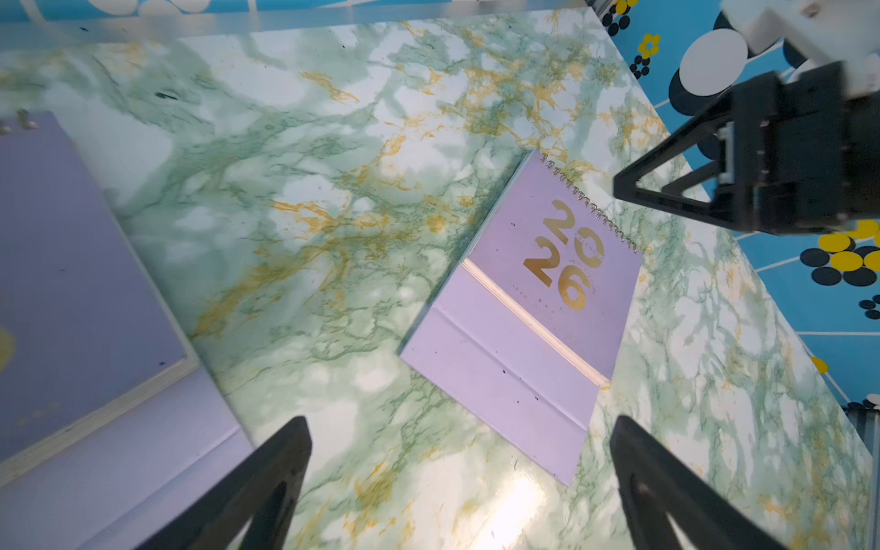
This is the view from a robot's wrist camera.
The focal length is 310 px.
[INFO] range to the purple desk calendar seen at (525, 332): 24.4cm.
